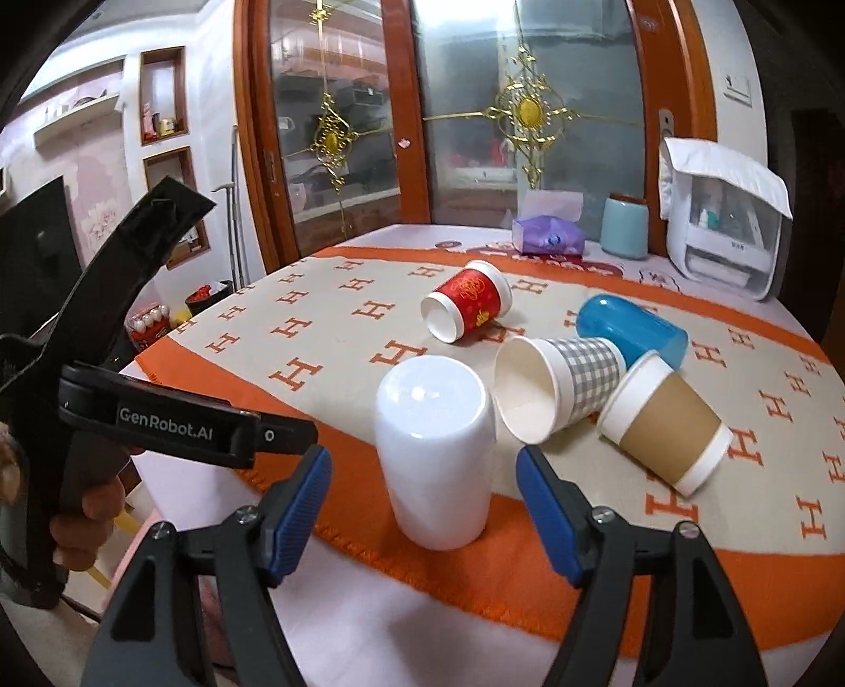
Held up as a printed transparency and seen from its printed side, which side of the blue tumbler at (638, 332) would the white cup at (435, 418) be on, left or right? left
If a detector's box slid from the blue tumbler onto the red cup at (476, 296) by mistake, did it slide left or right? left
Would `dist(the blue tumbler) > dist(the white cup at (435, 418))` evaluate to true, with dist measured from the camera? yes
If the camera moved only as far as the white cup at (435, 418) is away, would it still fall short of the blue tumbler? yes
